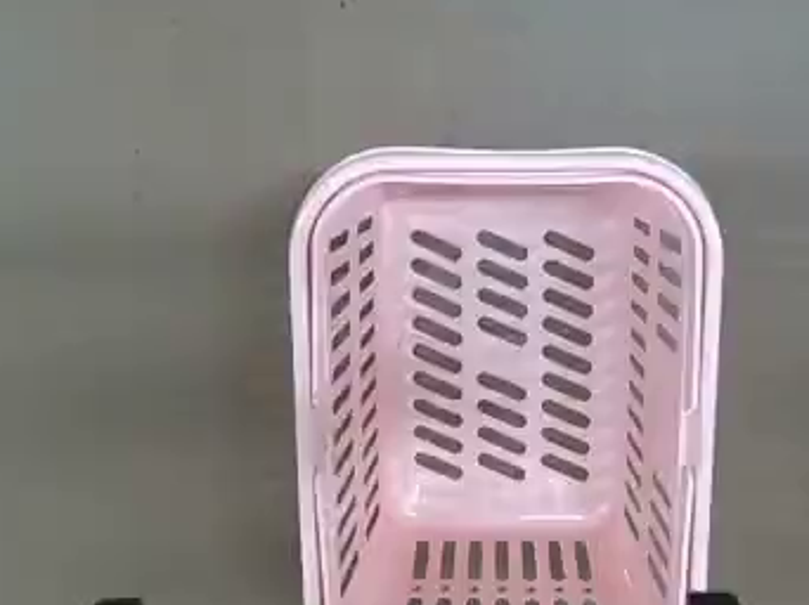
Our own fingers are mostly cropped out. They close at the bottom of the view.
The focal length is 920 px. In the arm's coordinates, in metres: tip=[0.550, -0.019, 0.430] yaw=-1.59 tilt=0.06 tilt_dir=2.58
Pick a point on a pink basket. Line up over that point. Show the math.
Pink basket: pixel (507, 313)
Where the gripper would land: (485, 256)
Error right in the image ≈ 0.014 m
Error up in the image ≈ -0.037 m
Image right, in the arm's axes = (cos(yaw), sin(yaw)) = (cos(-1.59), sin(-1.59)) = (-0.019, -1.000)
Image up, in the arm's axes = (-sin(yaw), cos(yaw)) = (1.000, -0.019)
Move = error right × image right + error up × image up = 0.014 × (-0.019, -1.000) + (-0.037) × (1.000, -0.019) = (-0.037, -0.013) m
Goal = tip + move = (0.550, -0.019) + (-0.037, -0.013) = (0.513, -0.032) m
Length of the move = √((-0.037)² + (-0.013)²) = 0.039 m
Lined up to begin with (within 0.02 m)? 0.039 ≥ 0.02, so no
